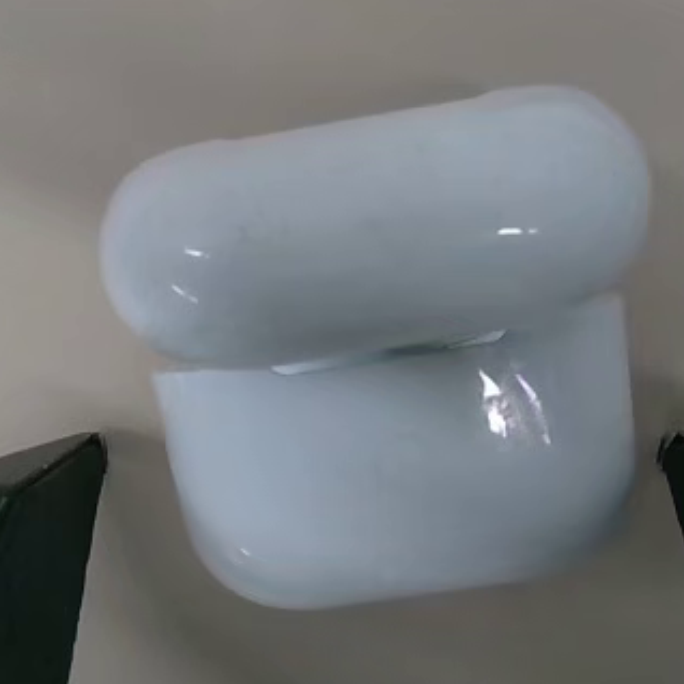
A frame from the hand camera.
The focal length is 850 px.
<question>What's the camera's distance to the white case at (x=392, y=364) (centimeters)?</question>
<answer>approximately 8 cm</answer>
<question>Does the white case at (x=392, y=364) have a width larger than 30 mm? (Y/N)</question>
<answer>Y</answer>
